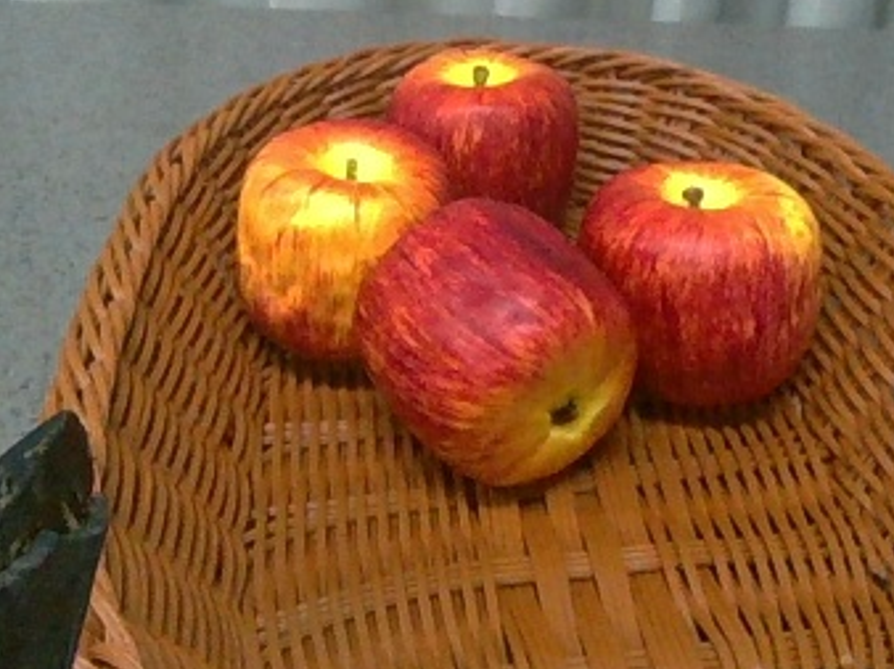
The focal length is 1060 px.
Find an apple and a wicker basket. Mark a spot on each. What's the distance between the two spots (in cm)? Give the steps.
Apple: pixel (498, 337), depth ≈ 25.4 cm
Wicker basket: pixel (726, 625), depth ≈ 25.1 cm
Offset across the image ≈ 8.8 cm
Depth offset = 25.4 − 25.1 = 0.3 cm
Straight-line distance = √(offset across the image² + depth offset²) = √(8.8² + 0.3²) = 8.8 cm
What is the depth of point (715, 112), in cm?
39.2
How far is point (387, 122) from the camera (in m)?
0.37
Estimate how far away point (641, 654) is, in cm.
24.3
